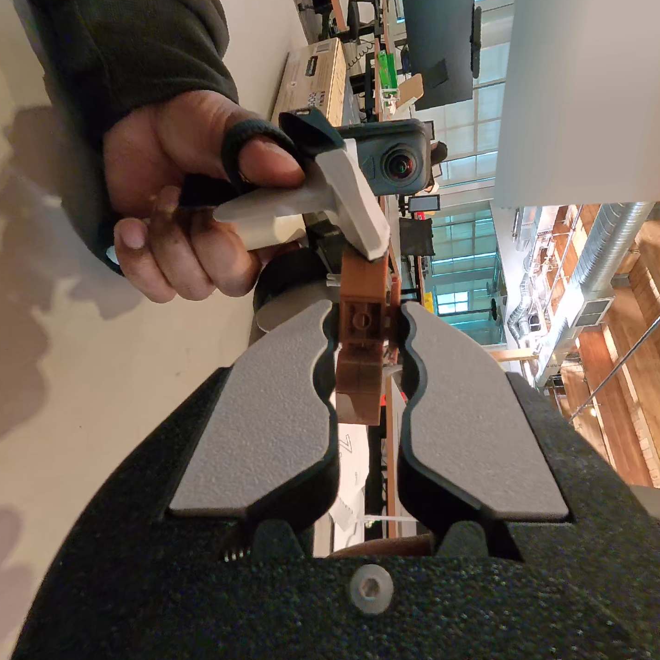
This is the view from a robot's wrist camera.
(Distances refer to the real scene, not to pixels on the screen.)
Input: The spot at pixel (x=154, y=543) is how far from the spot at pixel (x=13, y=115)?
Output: 8.4 inches
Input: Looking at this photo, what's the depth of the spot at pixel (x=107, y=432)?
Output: 8.3 inches
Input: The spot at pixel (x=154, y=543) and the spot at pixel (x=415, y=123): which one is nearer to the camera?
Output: the spot at pixel (x=154, y=543)
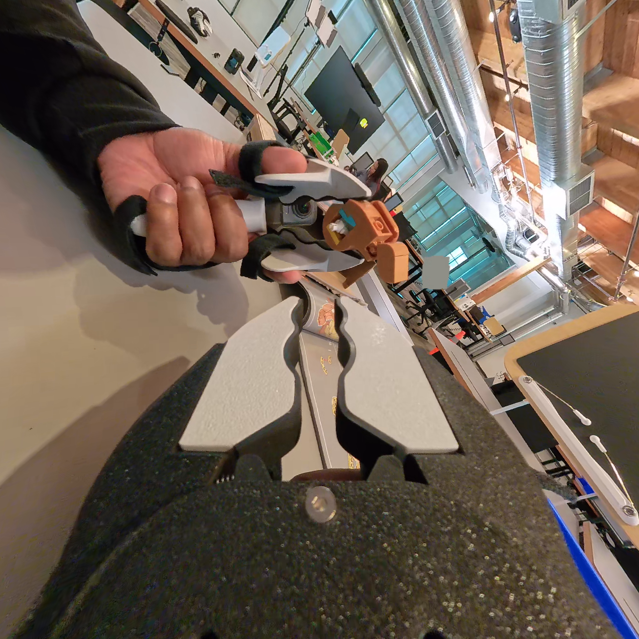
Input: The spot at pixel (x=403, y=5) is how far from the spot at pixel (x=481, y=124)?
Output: 82.0 inches
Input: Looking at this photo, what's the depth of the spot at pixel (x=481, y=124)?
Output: 179.7 inches
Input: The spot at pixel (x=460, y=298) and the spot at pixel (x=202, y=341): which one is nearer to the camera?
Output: the spot at pixel (x=202, y=341)
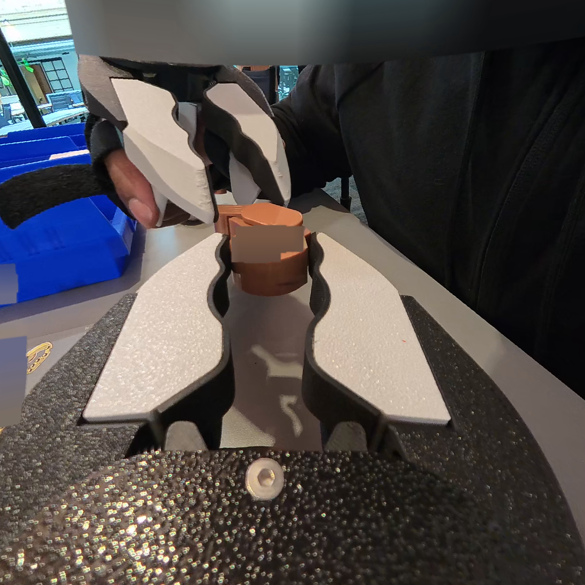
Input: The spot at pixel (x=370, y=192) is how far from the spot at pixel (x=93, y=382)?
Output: 12.7 inches
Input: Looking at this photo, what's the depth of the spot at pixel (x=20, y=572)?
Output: 1.6 inches
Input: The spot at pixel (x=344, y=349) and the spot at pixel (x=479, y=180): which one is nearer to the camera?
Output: the spot at pixel (x=344, y=349)
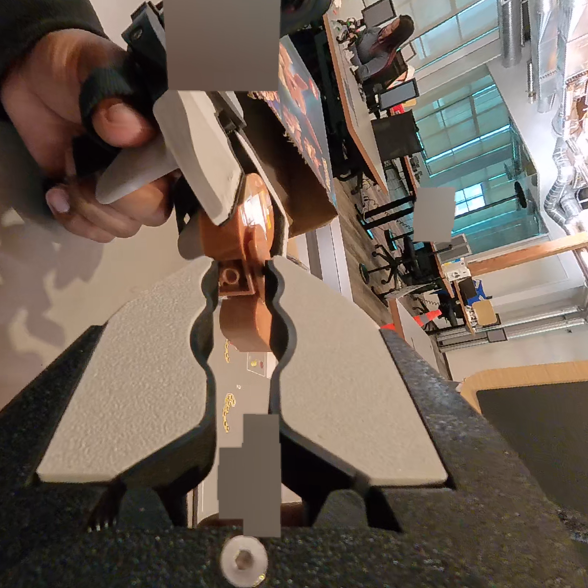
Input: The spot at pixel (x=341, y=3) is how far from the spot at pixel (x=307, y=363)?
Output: 155.6 inches
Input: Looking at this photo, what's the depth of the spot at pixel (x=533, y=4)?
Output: 208.2 inches
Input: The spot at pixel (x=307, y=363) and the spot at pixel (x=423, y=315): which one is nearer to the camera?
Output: the spot at pixel (x=307, y=363)
